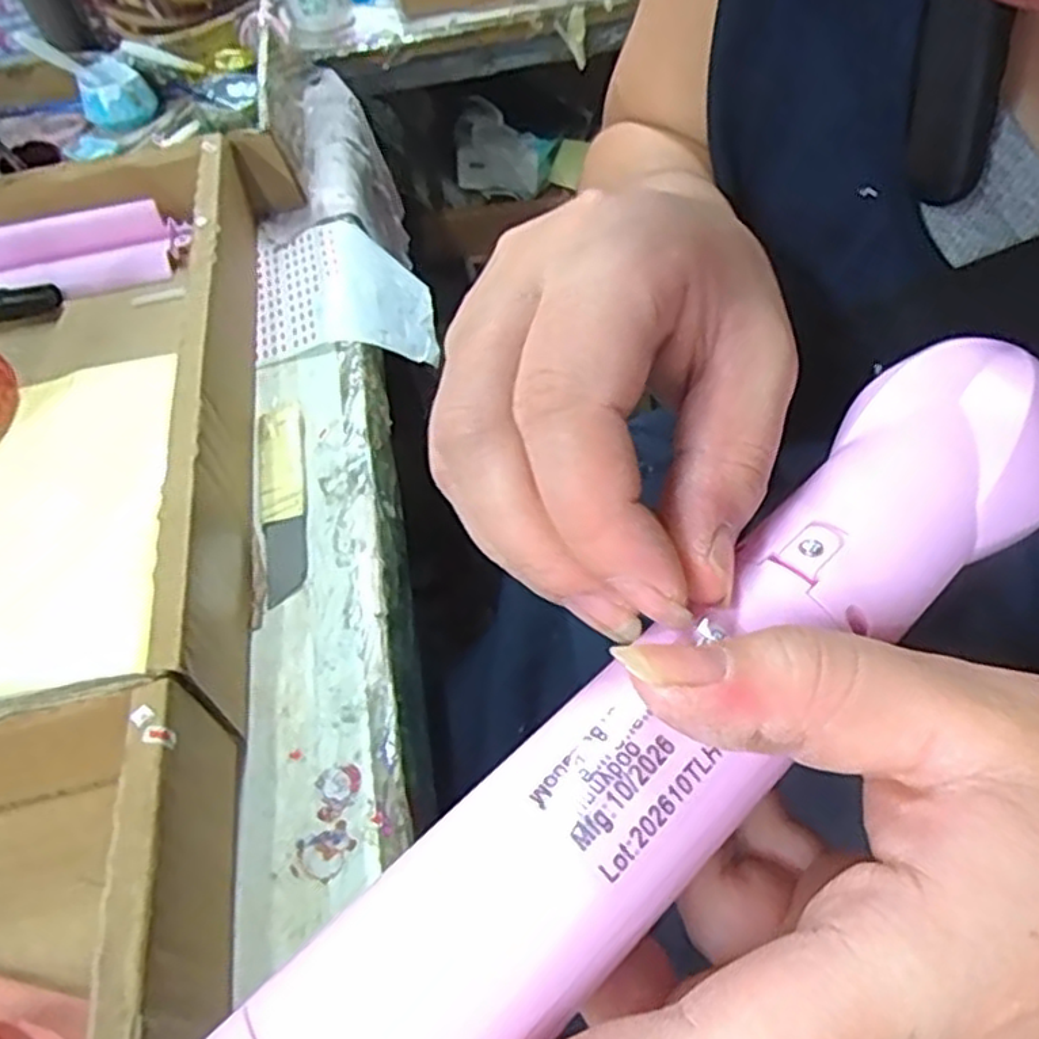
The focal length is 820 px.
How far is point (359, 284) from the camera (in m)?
0.456
